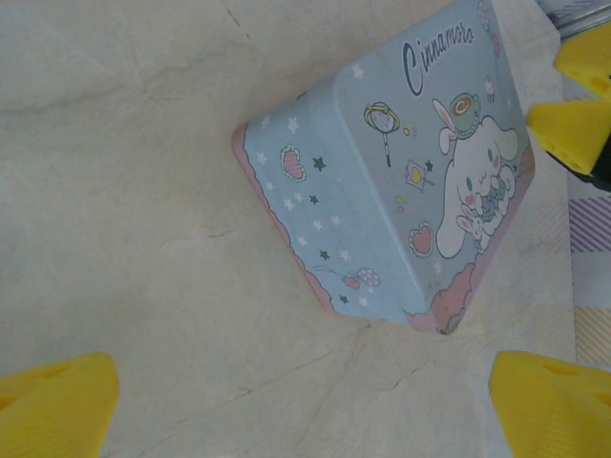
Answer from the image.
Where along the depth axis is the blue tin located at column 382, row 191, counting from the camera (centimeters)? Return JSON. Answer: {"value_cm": 14.6}
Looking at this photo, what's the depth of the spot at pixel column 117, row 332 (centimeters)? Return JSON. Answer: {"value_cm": 15.0}
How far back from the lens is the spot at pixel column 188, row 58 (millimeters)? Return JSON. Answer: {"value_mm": 177}
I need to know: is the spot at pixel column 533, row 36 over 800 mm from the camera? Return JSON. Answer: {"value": false}
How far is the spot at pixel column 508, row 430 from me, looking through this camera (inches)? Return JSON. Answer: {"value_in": 3.4}
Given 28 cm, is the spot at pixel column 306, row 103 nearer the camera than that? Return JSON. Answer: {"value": true}
